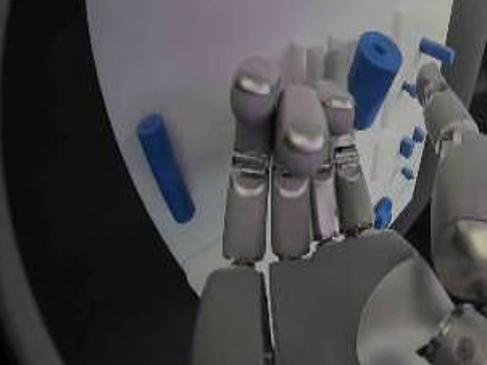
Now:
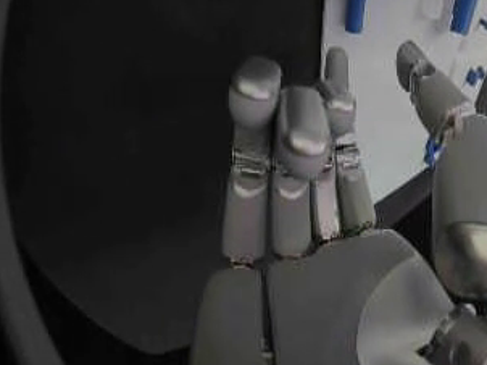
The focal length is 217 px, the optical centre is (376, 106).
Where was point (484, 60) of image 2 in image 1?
[422, 116]
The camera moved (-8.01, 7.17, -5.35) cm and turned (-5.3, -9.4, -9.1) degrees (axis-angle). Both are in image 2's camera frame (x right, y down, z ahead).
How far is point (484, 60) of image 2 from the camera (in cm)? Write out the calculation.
In image 1: (422, 116)
Lens distortion: too large to triangulate
Depth ≈ 40.0 cm
